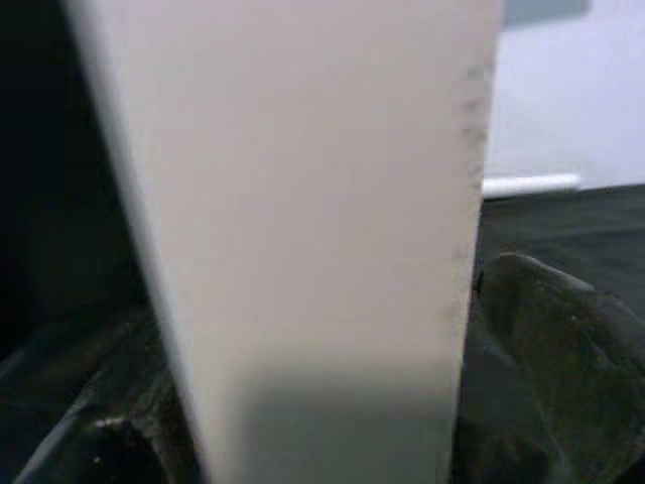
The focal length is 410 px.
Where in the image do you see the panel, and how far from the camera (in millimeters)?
(301,221), 54 millimeters

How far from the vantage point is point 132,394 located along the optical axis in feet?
0.194

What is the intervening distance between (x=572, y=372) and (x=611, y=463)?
13 mm

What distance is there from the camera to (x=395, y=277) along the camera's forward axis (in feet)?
0.185

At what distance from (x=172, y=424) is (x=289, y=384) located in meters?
0.019

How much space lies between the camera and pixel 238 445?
6.4cm

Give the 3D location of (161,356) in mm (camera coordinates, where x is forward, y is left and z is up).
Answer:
(64, 26, -18)

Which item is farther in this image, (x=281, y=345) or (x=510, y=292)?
(x=510, y=292)

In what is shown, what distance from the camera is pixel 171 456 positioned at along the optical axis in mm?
61

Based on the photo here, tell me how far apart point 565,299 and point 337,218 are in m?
0.046

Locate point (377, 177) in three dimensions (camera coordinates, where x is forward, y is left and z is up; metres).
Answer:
(0.053, -0.006, 0.008)

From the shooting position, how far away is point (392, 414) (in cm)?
6.3

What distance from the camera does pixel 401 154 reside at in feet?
0.173

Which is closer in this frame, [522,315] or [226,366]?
[226,366]

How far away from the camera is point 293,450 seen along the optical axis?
0.064 meters

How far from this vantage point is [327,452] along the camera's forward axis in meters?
0.064

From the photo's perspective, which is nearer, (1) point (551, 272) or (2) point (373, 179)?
(2) point (373, 179)
